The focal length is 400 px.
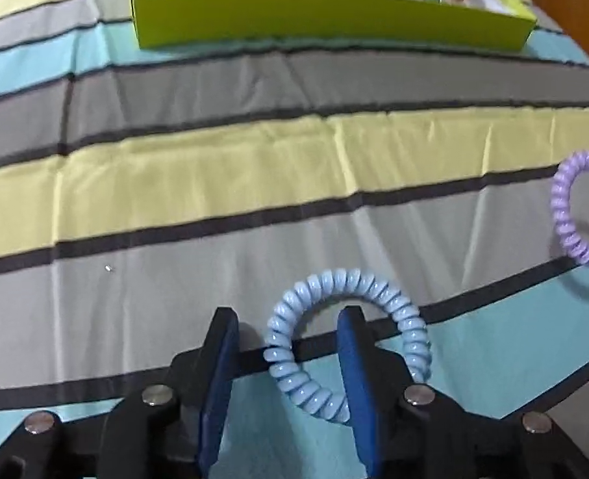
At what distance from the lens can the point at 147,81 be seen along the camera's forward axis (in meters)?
0.17

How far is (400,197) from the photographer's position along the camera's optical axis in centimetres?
16.0

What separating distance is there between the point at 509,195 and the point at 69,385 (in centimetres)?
19.7

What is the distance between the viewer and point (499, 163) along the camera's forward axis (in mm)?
181

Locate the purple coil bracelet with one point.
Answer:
[586, 216]

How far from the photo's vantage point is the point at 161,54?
0.18m

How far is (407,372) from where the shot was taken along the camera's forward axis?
9.0 centimetres

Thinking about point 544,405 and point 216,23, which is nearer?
point 544,405

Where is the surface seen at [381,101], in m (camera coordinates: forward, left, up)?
(0.188, -0.044, 0.069)

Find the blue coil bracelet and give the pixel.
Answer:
[291, 374]

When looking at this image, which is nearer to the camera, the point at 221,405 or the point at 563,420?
the point at 221,405

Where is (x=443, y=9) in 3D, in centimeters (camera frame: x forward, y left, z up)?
(20.0, -9.1, 13.7)

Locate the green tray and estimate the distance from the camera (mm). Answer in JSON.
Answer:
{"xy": [330, 15], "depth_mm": 194}

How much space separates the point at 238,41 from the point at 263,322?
0.496 feet

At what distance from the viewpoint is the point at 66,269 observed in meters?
0.12

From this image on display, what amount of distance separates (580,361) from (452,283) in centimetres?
7.3

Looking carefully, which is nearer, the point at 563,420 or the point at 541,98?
the point at 563,420

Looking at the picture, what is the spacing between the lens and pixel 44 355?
0.11m

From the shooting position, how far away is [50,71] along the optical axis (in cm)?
17.0

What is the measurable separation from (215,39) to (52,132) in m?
0.10
